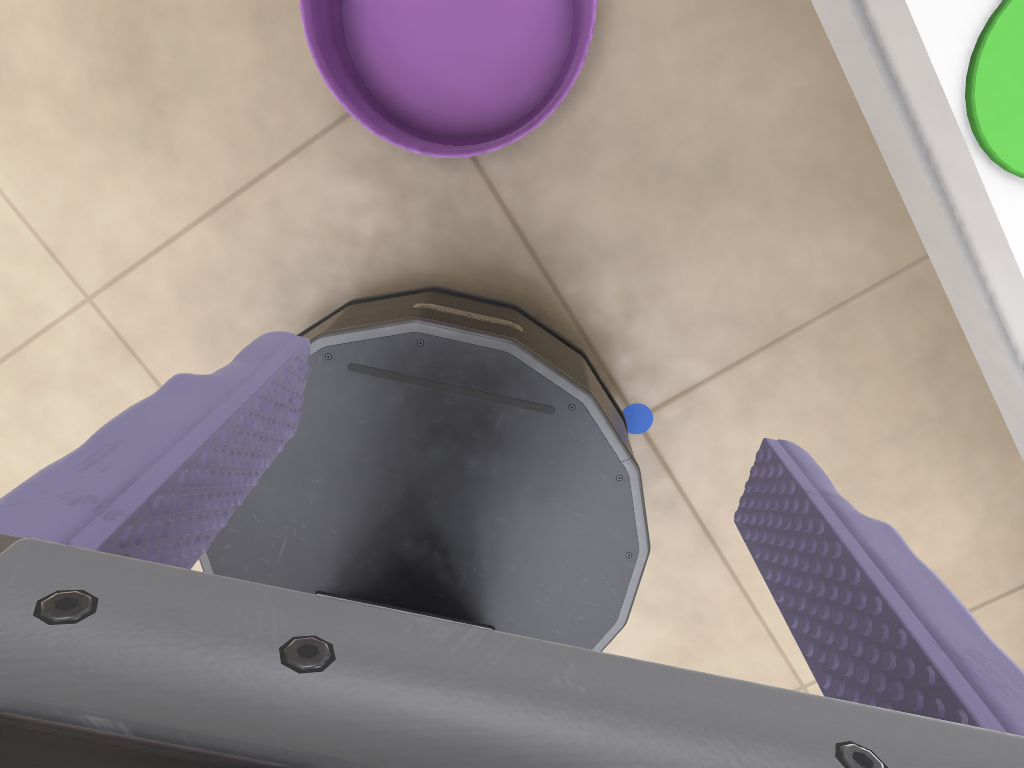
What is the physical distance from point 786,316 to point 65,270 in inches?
42.05

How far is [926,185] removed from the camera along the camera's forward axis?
38.3 centimetres

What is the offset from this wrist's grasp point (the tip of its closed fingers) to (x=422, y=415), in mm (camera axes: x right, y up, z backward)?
(-112, -26, -726)

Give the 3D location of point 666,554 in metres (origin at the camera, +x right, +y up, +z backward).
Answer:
(0.256, -0.282, -1.252)

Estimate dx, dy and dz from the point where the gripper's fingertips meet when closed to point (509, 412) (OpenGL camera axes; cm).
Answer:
(-0.7, -2.2, -72.2)

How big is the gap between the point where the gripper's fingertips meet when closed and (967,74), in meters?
0.278

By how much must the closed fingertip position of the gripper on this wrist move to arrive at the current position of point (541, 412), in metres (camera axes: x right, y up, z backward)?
(0.031, -0.022, -0.722)

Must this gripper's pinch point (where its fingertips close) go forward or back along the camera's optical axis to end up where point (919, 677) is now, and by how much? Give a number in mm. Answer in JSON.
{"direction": "back", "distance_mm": 77}

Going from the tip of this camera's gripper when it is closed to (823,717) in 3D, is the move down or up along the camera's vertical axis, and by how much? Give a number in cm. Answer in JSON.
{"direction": "down", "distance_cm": 2.0}

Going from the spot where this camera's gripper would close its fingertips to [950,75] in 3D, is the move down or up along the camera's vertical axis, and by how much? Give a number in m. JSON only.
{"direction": "up", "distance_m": 0.145}

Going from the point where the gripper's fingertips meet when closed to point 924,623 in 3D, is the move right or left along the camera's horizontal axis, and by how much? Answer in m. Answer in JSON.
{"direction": "right", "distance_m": 0.059}

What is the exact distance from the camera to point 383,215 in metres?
1.081

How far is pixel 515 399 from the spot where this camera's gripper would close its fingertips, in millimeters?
715

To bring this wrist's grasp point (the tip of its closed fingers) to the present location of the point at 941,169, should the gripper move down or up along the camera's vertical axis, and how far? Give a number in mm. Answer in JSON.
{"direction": "up", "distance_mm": 117}

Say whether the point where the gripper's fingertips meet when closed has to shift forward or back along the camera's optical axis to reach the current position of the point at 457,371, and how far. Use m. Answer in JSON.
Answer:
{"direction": "forward", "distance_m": 0.707}

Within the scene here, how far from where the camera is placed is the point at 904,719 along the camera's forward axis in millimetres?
75

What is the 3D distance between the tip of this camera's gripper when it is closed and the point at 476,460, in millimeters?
750

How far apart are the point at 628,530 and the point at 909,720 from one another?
0.901 m

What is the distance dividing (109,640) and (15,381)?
4.395 ft

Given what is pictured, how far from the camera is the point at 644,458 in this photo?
3.925 ft
